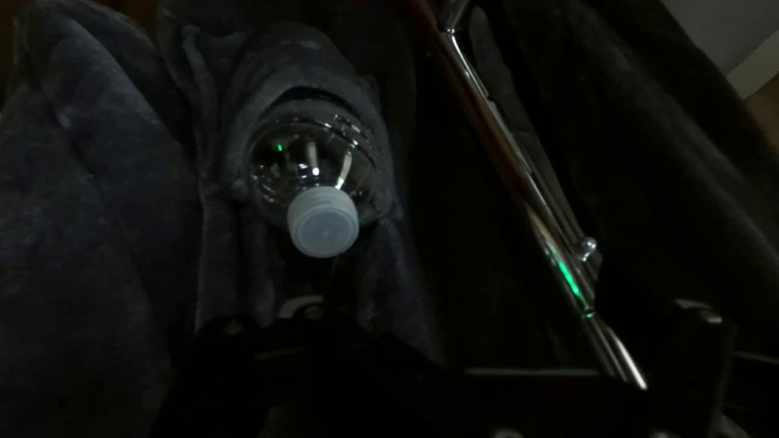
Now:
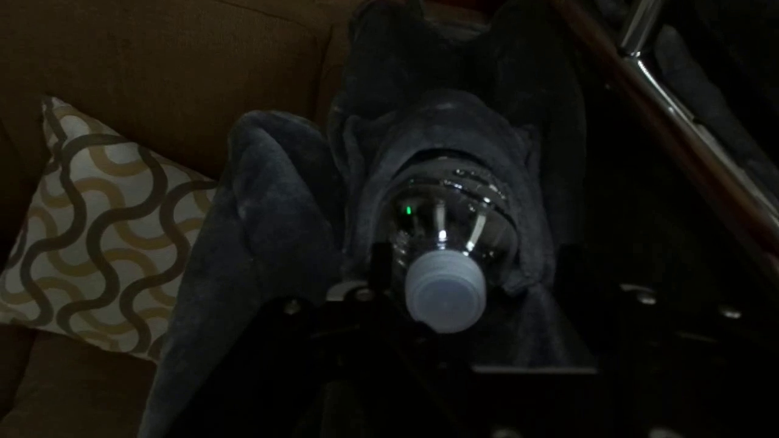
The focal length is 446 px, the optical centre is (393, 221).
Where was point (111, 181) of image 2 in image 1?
out of view
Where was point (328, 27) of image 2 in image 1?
out of view
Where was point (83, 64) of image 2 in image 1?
out of view
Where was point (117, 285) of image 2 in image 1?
out of view
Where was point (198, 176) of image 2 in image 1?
out of view
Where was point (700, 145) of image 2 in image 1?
[490, 116]
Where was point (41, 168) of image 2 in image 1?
out of view
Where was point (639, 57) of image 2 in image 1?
[453, 33]
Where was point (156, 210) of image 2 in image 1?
out of view
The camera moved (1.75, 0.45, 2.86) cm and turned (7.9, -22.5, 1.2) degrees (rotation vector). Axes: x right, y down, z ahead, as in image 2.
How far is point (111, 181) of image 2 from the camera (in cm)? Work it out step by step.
Match in image 1: out of view, so can't triangulate
Estimated depth ≈ 75.0 cm
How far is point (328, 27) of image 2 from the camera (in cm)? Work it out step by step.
Match in image 1: out of view, so can't triangulate
Estimated depth ≈ 74.1 cm
